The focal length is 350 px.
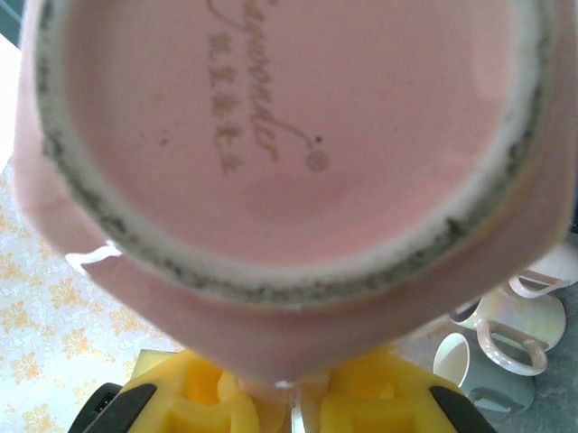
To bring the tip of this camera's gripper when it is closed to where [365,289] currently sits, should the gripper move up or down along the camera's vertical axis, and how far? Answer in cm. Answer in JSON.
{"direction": "up", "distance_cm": 2.3}

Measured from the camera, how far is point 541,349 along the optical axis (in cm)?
43.5

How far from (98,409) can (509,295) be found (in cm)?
44.8

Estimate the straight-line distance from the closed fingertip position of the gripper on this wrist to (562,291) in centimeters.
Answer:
52.1

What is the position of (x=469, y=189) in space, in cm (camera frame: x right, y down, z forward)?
(2.7, -0.4, 5.4)

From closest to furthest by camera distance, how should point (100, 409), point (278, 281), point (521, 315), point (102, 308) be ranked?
1. point (278, 281)
2. point (100, 409)
3. point (521, 315)
4. point (102, 308)

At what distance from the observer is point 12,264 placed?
65.0 centimetres

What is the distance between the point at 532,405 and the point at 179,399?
1.790 ft

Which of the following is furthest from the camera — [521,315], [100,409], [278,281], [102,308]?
[102,308]

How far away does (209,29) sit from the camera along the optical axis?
5.6cm

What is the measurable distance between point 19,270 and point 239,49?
0.787 metres

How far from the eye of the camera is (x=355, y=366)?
70 mm

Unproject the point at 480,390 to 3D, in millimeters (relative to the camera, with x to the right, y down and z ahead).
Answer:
(229, 217, 428)

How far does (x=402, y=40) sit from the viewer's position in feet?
0.181

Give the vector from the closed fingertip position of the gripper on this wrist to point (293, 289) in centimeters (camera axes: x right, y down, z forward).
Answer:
(0.0, -2.4, -3.9)

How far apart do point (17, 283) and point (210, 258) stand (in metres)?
0.781

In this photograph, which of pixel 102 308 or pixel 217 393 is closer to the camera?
pixel 217 393

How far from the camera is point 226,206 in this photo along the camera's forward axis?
56 mm

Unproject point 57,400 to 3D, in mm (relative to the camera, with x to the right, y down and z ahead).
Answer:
(-421, 335, 625)

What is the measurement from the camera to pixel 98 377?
635mm

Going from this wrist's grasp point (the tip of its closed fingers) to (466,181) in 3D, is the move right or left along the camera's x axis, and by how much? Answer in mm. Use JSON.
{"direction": "right", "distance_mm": 27}

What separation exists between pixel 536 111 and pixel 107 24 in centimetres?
7.0

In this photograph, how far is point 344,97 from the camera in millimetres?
55

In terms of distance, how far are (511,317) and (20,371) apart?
0.798 meters

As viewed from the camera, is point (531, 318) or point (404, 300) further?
point (531, 318)

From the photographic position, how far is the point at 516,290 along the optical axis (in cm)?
43.0
